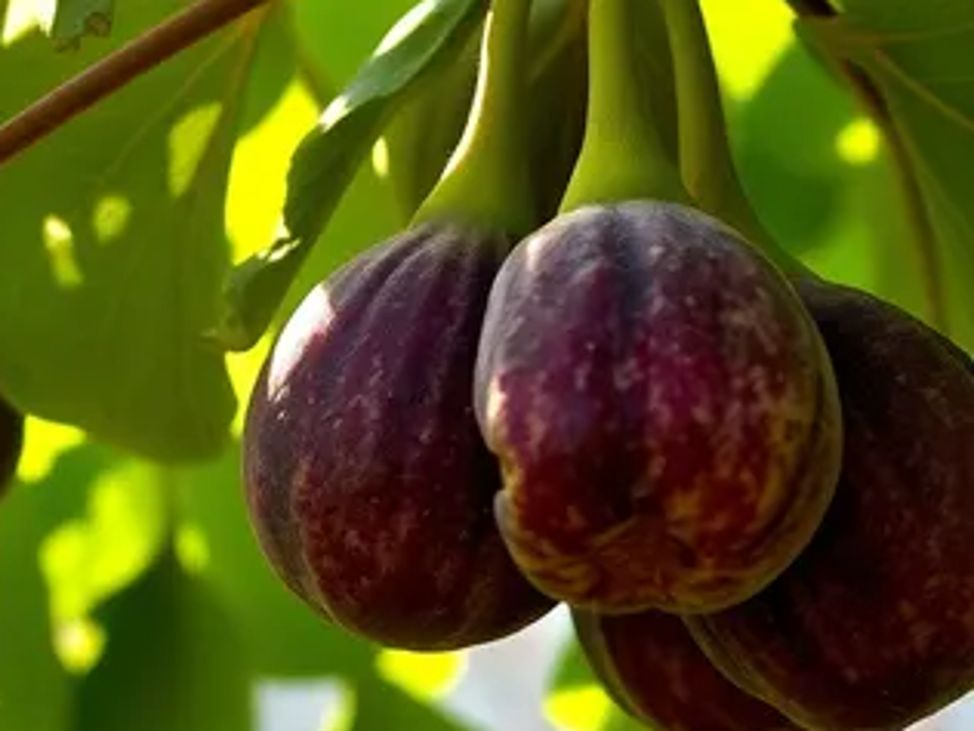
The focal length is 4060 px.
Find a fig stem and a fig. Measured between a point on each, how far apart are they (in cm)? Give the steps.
Fig stem: at (60, 109), depth ~ 54.3 cm
Fig: at (386, 448), depth ~ 48.9 cm
Difference across the image ~ 6.3 cm
Depth difference = 54.3 - 48.9 = 5.4 cm
Straight-line distance = sqrt(difference across the image**2 + depth difference**2) = sqrt(6.3**2 + 5.4**2) = 8.3 cm
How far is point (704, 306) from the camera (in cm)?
46.6
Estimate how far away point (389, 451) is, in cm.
48.9
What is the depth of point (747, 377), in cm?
46.6
